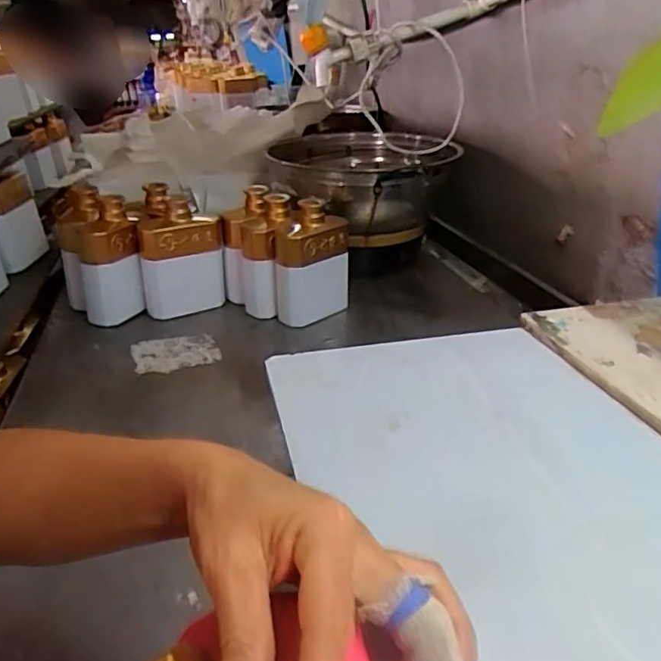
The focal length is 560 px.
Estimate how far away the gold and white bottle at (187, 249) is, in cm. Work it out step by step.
Edge pixels: (177, 194), (177, 318)
Actual size ≈ 18.7 cm
Apparent size = 318 - 194 = 124 px
Depth = focal length · actual size / apparent size = 560 · 18.7 / 124 = 84.5 cm
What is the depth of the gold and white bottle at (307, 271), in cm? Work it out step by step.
Edge pixels: (310, 198), (309, 325)
Actual size ≈ 18.0 cm
Apparent size = √((310 - 309)² + (325 - 198)²) = 127 px
Depth = focal length · actual size / apparent size = 560 · 18.0 / 127 = 79.4 cm
